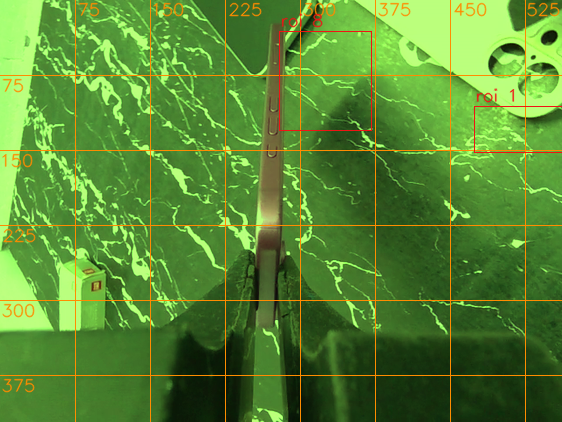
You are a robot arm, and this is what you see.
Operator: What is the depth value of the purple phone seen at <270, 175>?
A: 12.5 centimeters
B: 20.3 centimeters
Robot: A
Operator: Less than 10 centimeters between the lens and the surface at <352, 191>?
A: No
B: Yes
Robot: A
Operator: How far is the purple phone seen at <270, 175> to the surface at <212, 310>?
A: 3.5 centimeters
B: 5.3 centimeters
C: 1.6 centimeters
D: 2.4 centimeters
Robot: B
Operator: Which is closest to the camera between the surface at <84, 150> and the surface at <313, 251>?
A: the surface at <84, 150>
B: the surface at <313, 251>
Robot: B
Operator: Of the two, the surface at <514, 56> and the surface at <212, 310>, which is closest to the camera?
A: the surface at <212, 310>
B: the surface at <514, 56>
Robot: A
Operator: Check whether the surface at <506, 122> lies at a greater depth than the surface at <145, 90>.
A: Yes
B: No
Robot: B
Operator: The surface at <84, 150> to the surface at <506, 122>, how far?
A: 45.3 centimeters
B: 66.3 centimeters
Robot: A
